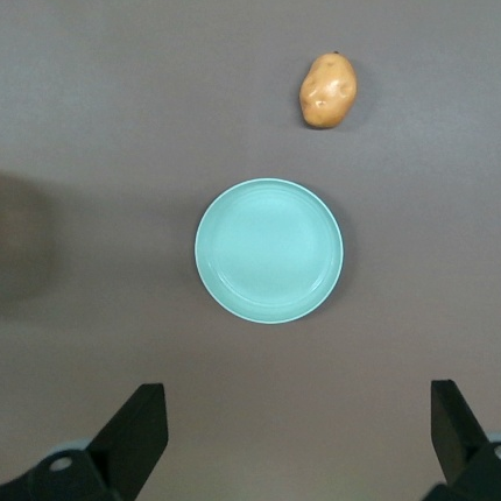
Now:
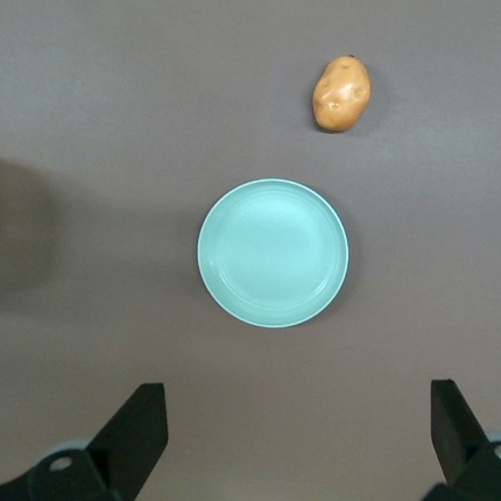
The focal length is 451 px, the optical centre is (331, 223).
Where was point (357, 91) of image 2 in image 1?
[343, 88]
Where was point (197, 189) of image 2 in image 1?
[191, 191]
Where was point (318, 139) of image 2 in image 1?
[308, 136]
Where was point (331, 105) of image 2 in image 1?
[318, 103]
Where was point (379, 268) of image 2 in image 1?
[374, 260]
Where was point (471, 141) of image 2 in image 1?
[459, 131]
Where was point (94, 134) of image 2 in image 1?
[87, 143]
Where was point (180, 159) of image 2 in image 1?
[172, 163]
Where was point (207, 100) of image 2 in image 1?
[196, 103]
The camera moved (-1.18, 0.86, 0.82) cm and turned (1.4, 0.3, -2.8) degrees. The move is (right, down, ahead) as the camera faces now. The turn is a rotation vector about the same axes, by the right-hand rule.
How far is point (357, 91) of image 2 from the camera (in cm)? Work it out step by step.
Same point in image 1: (343, 88)
Lens distortion: small
Corrected for the turn = (343, 88) rotated by (-1.4, -0.3, 2.8) degrees = (347, 101)
Parallax in x = 347 − 357 = -10 px
Pixels from centre = 347 − 331 = 16 px
Depth = (focal length × move right − pixels from centre × move ahead) / parallax = (451 × (-1.18) − 16 × 0.82) / (-10) = (-532.18 − 13.12) / (-10) = -545.3 / (-10) = 54.5 cm
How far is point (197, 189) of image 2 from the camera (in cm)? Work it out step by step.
Same point in image 1: (191, 191)
Lens distortion: small
Corrected for the turn = (191, 191) rotated by (-1.4, -0.3, 2.8) degrees = (190, 195)
Parallax in x = 190 − 197 = -7 px, too small to triangulate
Depth by eye ≈ 60.2 cm
